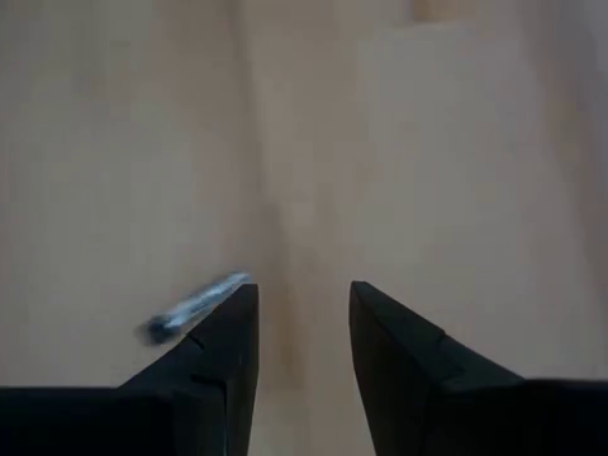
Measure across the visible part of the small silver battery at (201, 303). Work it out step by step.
Actual span ≈ 4.7 cm
Endpoints: (145, 338), (249, 275)
Apparent span = sqrt((249 - 145)^2 + (338 - 275)^2) = 122 px
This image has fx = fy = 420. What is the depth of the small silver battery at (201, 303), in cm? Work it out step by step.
Distance from the camera = focal length * actual span / apparent span = 420 * 4.7 / 122 = 16.2 cm
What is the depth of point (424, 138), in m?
0.162
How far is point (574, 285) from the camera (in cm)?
14.8
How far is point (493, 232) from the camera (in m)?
0.153
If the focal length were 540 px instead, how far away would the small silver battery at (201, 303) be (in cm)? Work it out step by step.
Distance from the camera = focal length * actual span / apparent span = 540 * 4.7 / 122 = 20.8 cm
